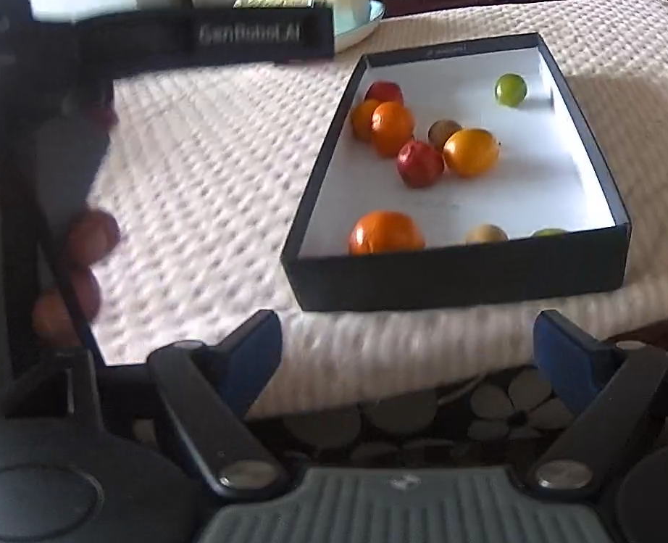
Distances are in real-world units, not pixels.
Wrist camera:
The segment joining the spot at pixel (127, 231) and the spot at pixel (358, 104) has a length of 21.4 cm.
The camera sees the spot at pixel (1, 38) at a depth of 10.7 cm.
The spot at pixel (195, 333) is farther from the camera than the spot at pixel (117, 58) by 16.9 cm.
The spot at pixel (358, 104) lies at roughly 41.8 cm from the camera.
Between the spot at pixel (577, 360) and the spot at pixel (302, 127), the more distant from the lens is the spot at pixel (302, 127).
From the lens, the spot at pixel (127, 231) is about 41.3 cm away.
